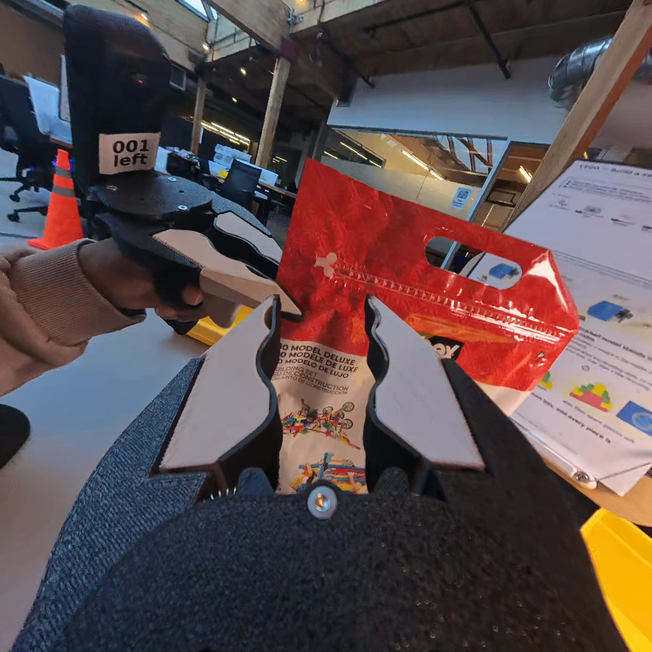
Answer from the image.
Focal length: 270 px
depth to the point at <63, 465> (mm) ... 289
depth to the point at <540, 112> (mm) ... 3091
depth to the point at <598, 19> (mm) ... 2705
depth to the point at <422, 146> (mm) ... 4354
